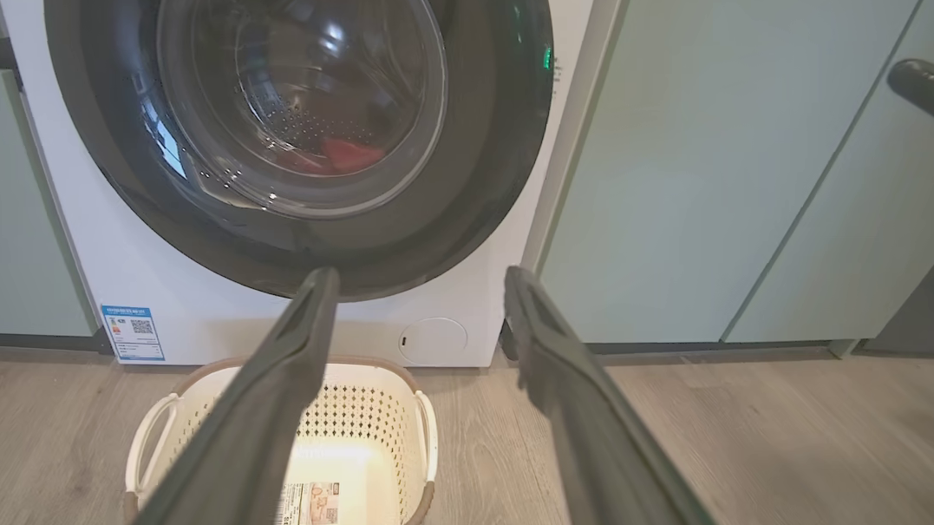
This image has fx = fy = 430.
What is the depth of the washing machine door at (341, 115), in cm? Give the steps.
Real span ≈ 48.4 cm
Edges: (71, 115), (546, 115)
Span in the image = 546 - 71 = 475 px
Depth = focal length × real span / span in the image = 430 × 48.4 / 475 = 43.8 cm
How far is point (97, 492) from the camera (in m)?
0.521
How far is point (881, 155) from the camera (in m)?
0.619
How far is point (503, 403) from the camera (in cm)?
71.4
